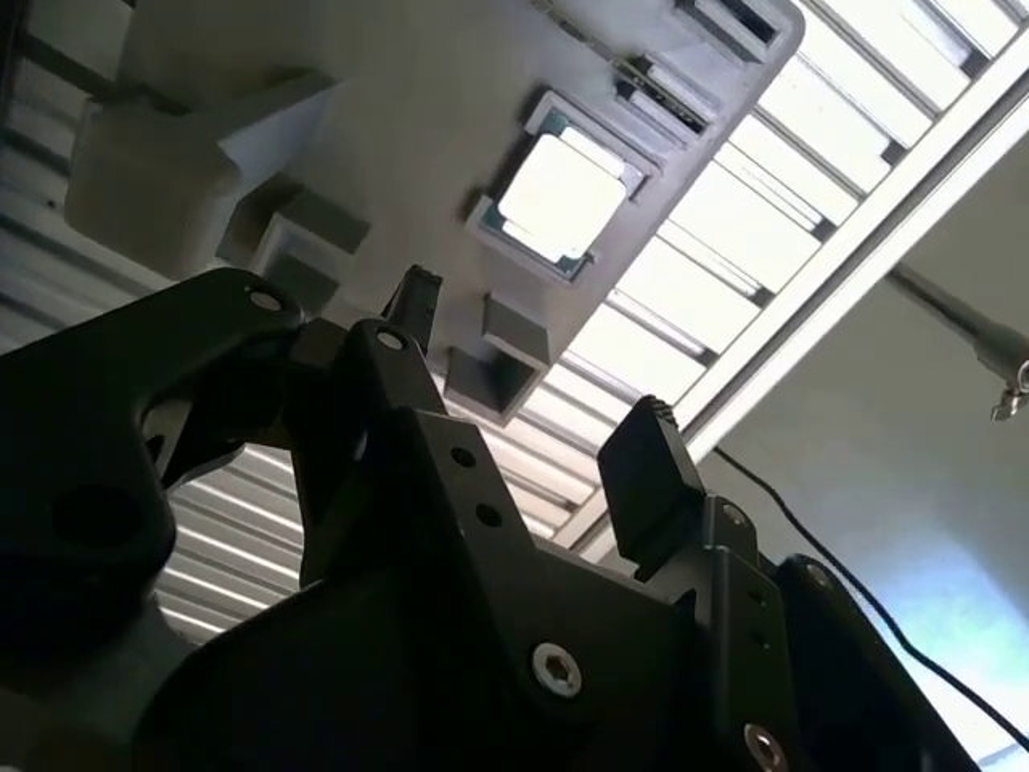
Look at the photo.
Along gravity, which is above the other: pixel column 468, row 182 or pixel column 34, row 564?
pixel column 34, row 564
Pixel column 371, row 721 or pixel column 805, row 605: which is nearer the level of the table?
pixel column 805, row 605
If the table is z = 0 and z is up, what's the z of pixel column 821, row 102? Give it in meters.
0.000
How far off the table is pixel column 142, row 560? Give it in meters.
0.234
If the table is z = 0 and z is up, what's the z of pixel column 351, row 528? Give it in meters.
0.210
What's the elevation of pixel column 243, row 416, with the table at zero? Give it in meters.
0.195
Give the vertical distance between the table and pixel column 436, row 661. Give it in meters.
0.234
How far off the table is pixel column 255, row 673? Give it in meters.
0.240
